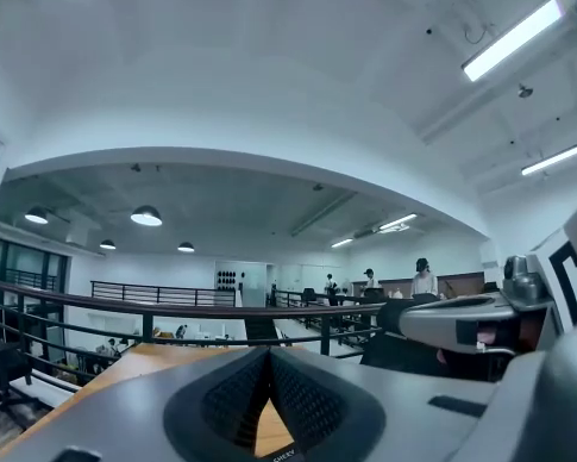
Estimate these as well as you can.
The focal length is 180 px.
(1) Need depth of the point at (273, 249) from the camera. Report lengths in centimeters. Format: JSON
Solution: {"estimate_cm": 517.5}
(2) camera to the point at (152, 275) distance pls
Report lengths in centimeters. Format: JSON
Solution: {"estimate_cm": 421.4}
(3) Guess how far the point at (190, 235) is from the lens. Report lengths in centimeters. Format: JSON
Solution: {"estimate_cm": 465.8}
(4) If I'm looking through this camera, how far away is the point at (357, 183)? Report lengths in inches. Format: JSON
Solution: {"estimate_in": 69.7}
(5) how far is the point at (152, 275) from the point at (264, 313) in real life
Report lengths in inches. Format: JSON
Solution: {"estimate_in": 193.7}
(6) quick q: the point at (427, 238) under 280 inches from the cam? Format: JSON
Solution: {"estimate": true}
